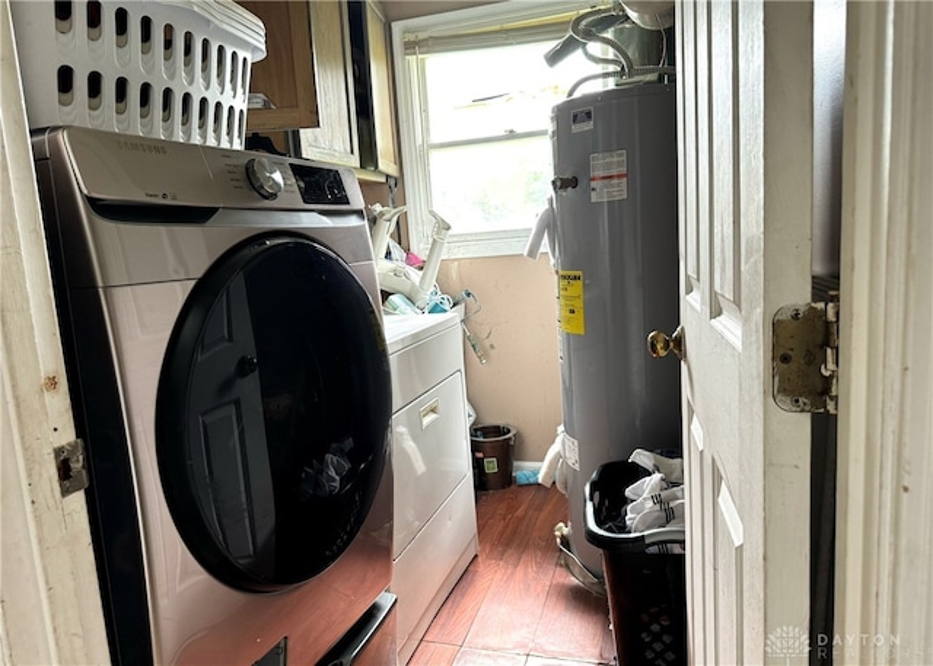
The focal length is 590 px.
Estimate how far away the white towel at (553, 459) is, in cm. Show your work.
Edge pixels: (562, 425), (562, 493)
Physical size ≈ 26.4 cm
Size in pixels = 493 − 425 = 68 px
Distance from the camera = focal length × physical size ÷ size in pixels = 590 × 26.4 ÷ 68 = 229.1 cm
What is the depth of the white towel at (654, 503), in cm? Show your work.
Edge pixels: (624, 516), (683, 490)
Physical size ≈ 14.4 cm
Size in pixels = √((683 − 624)² + (516 − 490)²) = 64 px
Distance from the camera = focal length × physical size ÷ size in pixels = 590 × 14.4 ÷ 64 = 132.8 cm
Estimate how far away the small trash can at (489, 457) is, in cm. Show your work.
Edge pixels: (492, 424), (492, 490)
Physical size ≈ 30.1 cm
Size in pixels = 490 − 424 = 66 px
Distance from the camera = focal length × physical size ÷ size in pixels = 590 × 30.1 ÷ 66 = 269.1 cm
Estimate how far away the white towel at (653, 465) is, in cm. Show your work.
Edge pixels: (628, 459), (682, 471)
Physical size ≈ 14.2 cm
Size in pixels = √((682 − 628)² + (471 − 459)²) = 55 px
Distance from the camera = focal length × physical size ÷ size in pixels = 590 × 14.2 ÷ 55 = 152.3 cm
